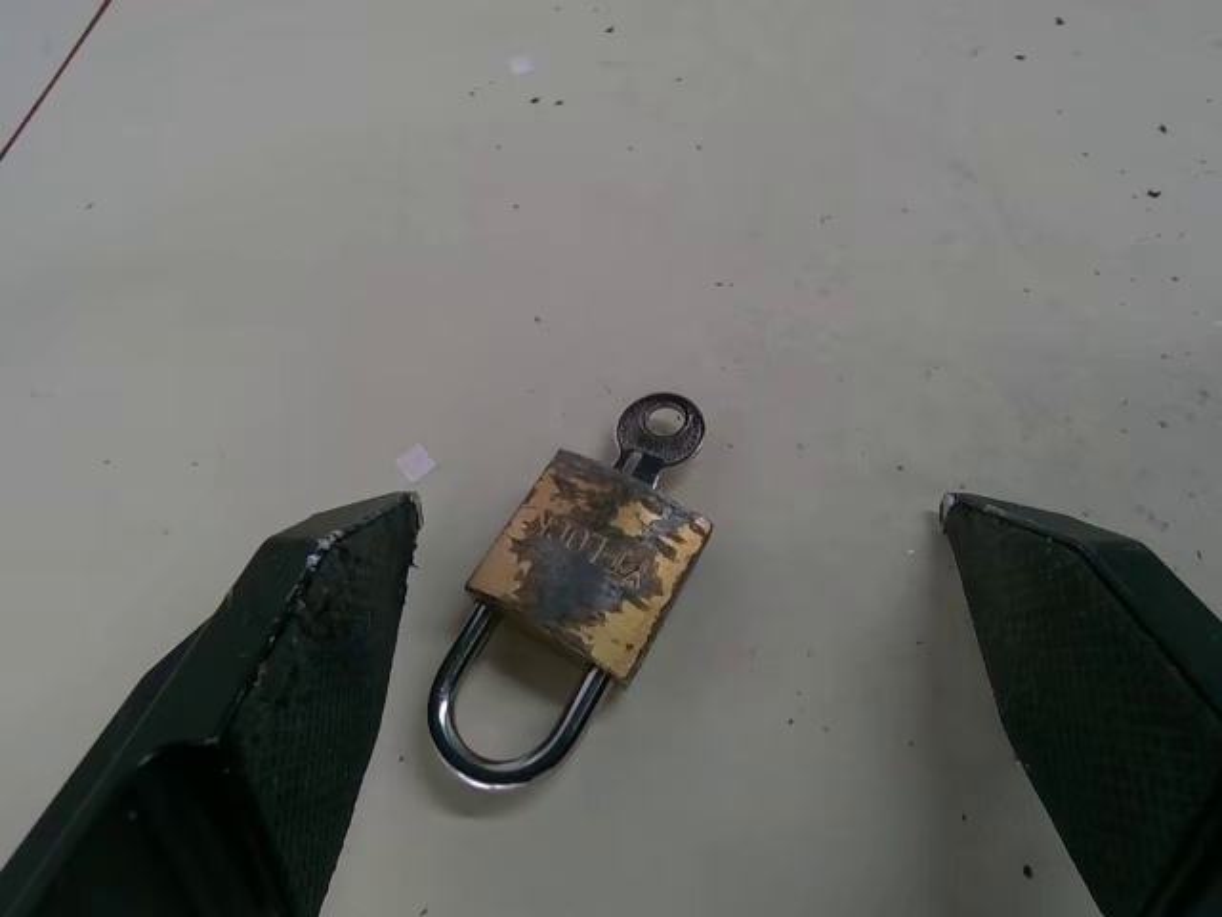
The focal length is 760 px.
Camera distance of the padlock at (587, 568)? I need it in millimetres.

Approximately 95 millimetres.

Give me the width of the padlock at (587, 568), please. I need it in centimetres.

Approximately 2 centimetres.

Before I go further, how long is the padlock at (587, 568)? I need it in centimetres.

Approximately 6 centimetres.

